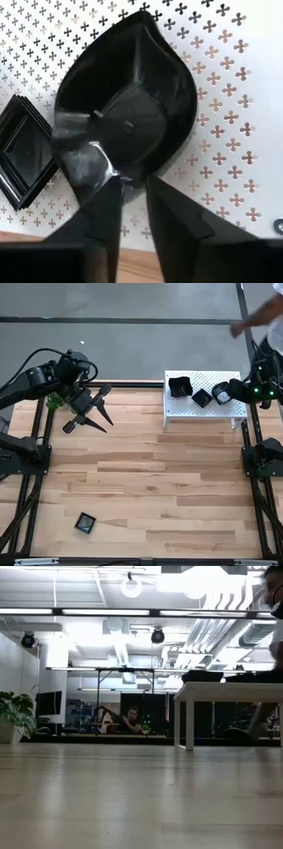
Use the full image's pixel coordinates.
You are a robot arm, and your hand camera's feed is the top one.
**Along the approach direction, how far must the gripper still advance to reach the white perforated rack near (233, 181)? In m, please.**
0.032 m

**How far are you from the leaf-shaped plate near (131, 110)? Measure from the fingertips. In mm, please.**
43 mm

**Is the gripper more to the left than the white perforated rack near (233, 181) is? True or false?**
true

